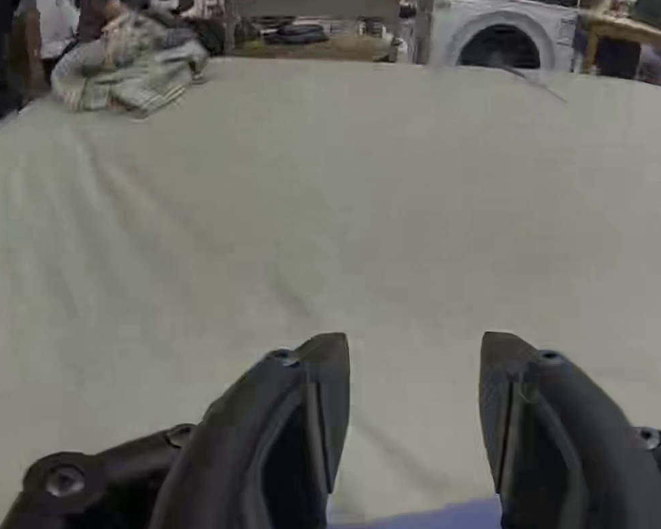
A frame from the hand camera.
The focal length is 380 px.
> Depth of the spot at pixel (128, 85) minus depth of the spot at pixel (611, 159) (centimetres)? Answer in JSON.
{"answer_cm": 14.8}
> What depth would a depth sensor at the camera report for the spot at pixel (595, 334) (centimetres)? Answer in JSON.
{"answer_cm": 27.6}
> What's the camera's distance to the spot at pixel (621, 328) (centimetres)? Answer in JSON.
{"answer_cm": 27.5}
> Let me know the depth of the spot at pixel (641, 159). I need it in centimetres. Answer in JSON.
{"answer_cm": 48.8}
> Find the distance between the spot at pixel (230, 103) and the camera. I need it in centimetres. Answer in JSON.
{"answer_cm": 66.3}
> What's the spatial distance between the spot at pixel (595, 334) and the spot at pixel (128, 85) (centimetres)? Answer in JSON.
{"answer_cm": 82.0}
